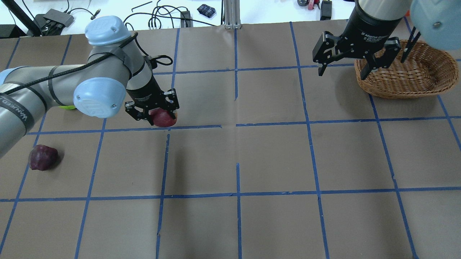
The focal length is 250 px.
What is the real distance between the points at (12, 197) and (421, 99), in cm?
142.7
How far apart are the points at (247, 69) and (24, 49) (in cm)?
98.1
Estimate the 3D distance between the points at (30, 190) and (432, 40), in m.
1.08
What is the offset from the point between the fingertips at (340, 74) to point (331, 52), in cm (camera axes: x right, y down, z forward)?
-4.2, -3.3, -5.2
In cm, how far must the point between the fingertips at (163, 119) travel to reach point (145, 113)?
7.7
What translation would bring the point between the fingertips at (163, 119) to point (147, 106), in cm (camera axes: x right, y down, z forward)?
-1.6, -3.1, -9.4
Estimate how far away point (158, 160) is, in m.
0.85
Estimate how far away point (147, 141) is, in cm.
87.7
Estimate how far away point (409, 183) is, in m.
0.77
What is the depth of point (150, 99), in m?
0.62
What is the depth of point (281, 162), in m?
0.82
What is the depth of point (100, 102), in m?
0.42
